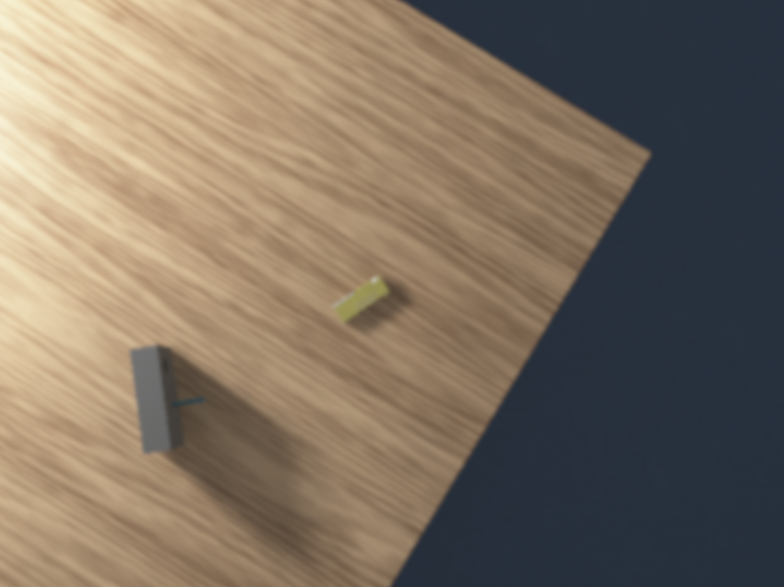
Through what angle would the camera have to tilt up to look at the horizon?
85°

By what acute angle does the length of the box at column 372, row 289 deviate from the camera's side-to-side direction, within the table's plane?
34°

